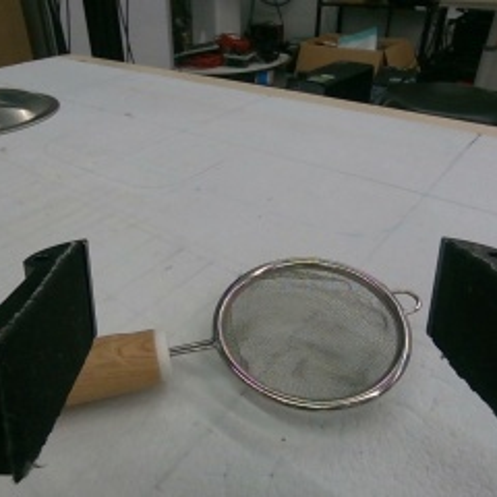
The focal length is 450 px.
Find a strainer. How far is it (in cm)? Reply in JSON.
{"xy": [311, 330], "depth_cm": 18.1}
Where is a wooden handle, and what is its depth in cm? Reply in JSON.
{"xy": [123, 371], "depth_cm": 14.6}
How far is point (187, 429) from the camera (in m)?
0.145
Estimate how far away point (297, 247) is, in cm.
23.1
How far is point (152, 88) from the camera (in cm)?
50.5
